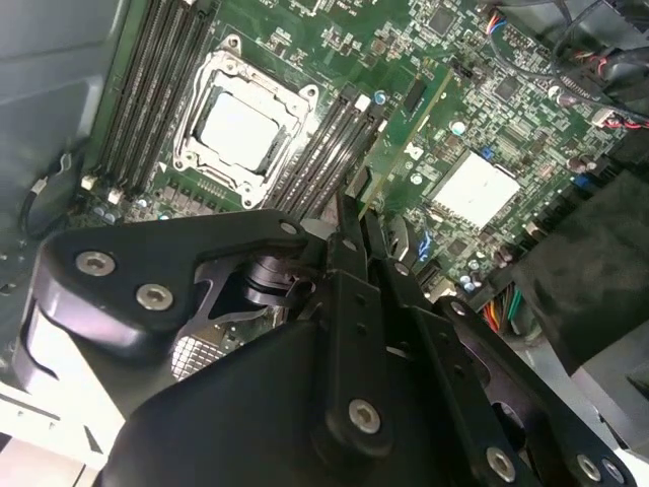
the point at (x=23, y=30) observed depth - 7 inches
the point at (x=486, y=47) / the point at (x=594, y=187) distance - 5 inches
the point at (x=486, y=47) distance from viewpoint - 9 inches
